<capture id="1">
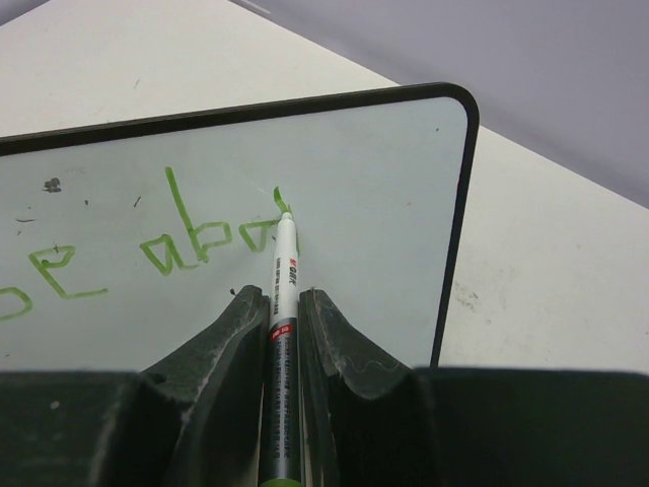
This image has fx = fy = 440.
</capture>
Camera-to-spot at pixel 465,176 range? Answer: 20.5 centimeters.
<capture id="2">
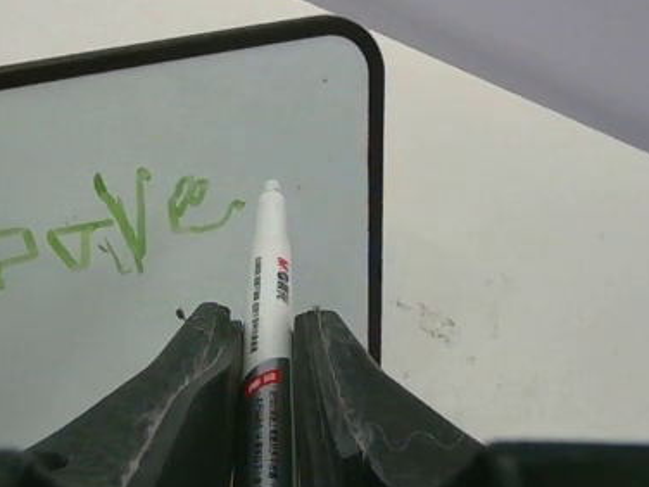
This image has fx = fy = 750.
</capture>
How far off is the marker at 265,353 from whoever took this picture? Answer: 13.0 centimeters.
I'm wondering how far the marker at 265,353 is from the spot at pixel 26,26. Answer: 44.4 centimeters.
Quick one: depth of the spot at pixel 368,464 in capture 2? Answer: 7.0 centimeters.
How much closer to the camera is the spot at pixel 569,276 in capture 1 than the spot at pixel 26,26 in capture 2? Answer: 9.3 centimeters.
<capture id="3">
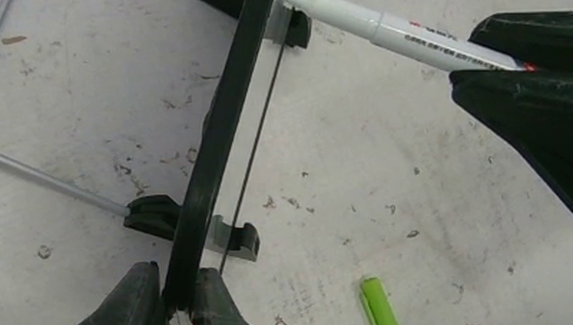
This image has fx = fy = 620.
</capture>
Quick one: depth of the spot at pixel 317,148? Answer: 39.9 centimeters.
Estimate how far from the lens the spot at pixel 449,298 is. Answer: 43.3 centimeters.
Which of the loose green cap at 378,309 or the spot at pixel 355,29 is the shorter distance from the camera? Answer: The spot at pixel 355,29.
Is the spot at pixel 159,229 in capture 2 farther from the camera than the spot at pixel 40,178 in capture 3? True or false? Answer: False.
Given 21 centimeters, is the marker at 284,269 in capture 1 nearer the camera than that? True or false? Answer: True.
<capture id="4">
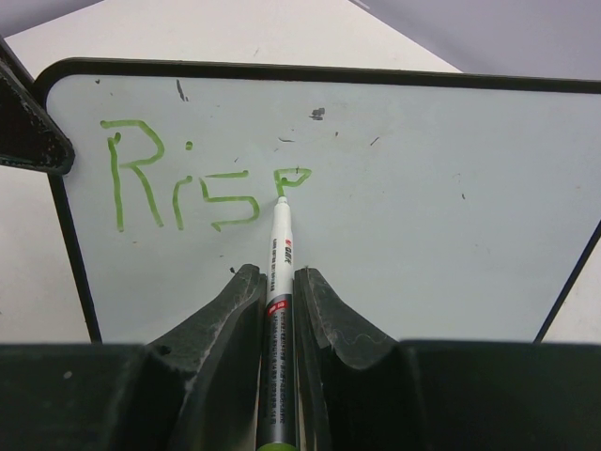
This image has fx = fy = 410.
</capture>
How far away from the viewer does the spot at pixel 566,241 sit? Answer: 24.2 centimeters.
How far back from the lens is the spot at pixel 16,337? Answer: 28.5 centimeters.
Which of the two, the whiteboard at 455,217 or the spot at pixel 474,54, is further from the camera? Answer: The spot at pixel 474,54.
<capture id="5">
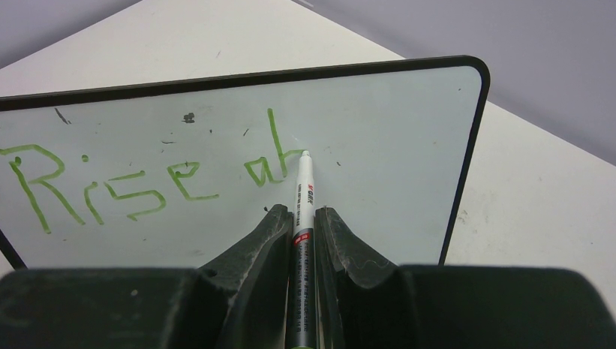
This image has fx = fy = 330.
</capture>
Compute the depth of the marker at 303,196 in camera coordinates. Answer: 15.5 centimeters.
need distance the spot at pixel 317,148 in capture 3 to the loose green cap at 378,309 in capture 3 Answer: 10.7 centimeters.
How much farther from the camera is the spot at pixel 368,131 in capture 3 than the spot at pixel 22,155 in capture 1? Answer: 27.9 centimeters.
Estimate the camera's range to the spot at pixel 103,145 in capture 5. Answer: 16.7 centimeters.
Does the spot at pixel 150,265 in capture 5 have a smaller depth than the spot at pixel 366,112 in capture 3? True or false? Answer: True.
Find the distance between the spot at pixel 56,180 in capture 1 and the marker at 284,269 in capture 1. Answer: 9.1 centimeters.
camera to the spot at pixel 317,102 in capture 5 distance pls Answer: 18.1 centimeters.
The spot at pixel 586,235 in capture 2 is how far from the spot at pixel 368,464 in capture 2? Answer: 42.9 centimeters.
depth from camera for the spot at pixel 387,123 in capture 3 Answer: 43.7 centimeters.
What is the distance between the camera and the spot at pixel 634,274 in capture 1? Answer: 41.2 centimeters.
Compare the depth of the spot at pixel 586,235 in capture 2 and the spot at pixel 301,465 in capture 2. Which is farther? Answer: The spot at pixel 586,235 in capture 2.
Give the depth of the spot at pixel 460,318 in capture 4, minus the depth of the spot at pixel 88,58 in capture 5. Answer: -19.7 centimeters.
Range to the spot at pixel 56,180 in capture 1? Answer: 15.4 centimeters.
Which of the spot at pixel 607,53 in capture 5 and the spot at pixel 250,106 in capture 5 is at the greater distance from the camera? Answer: The spot at pixel 607,53 in capture 5.
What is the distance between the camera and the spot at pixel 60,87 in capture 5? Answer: 42.8 centimeters.
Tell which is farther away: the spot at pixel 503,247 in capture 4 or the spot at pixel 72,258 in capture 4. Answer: The spot at pixel 503,247 in capture 4.
